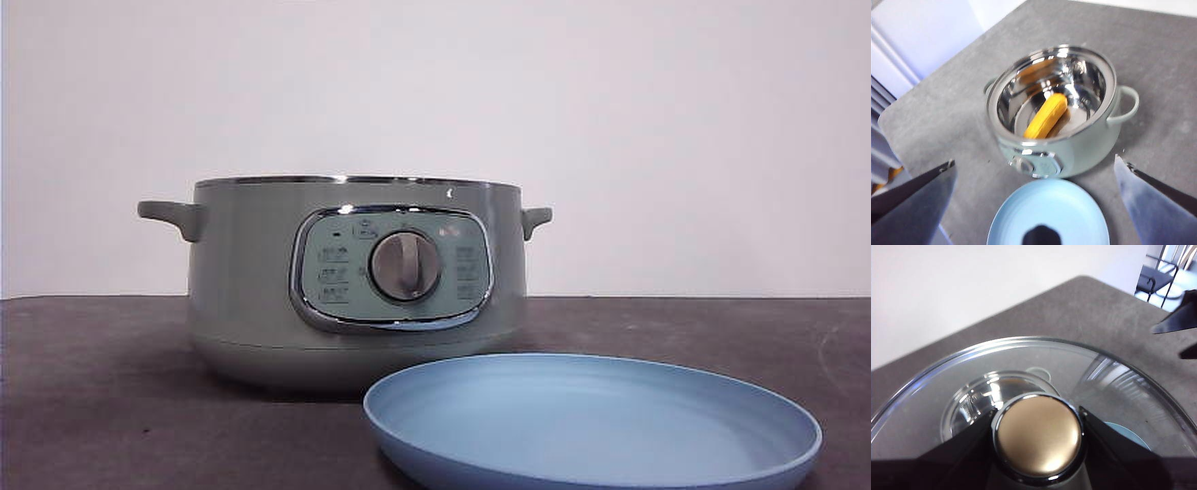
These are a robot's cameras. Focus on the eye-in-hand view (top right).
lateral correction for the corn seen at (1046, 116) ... right: 1.8 centimeters
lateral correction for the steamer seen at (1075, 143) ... right: 5.7 centimeters
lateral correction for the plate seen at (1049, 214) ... right: 2.1 centimeters
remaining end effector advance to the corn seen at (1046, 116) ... 30.0 centimeters
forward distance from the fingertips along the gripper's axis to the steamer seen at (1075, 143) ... 19.7 centimeters
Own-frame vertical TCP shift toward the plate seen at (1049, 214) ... down
